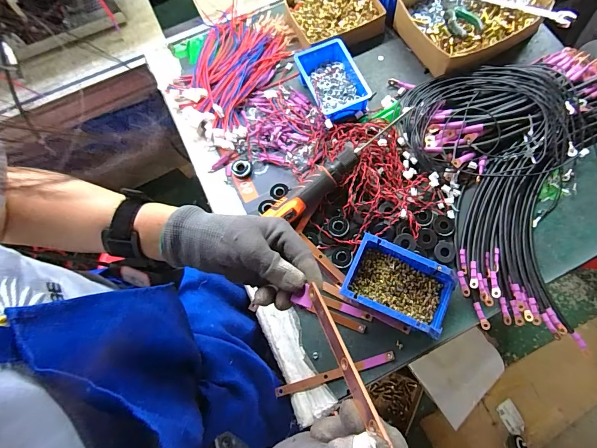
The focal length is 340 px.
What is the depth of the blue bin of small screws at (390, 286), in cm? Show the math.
Endpoints: (350, 263), (448, 306)
True size: about 16.3 cm
Size in the image = sqrt((448 - 350)^2 + (306 - 263)^2) = 107 px
Depth = focal length * true size / size in the image = 340 * 16.3 / 107 = 51.8 cm
